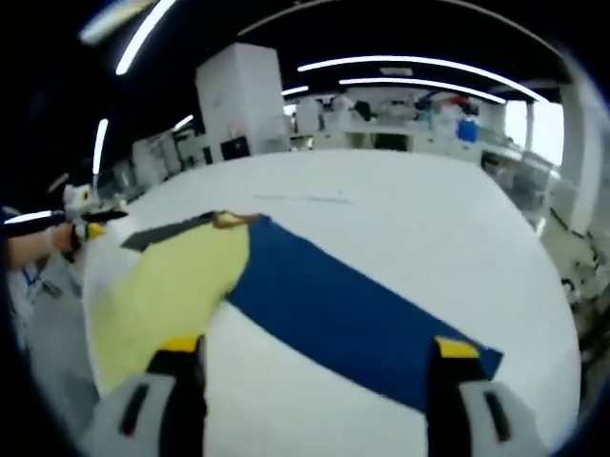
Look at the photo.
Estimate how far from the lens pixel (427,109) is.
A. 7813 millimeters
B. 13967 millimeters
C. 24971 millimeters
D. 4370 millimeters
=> D. 4370 millimeters
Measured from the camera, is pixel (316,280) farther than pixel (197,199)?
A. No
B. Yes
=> A. No
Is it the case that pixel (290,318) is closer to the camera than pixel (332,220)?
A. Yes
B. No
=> A. Yes
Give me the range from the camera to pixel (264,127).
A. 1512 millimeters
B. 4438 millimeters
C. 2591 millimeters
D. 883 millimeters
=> C. 2591 millimeters
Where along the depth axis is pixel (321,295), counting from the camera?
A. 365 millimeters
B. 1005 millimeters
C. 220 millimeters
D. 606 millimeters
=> C. 220 millimeters
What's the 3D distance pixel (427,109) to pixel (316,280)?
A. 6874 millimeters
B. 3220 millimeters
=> A. 6874 millimeters
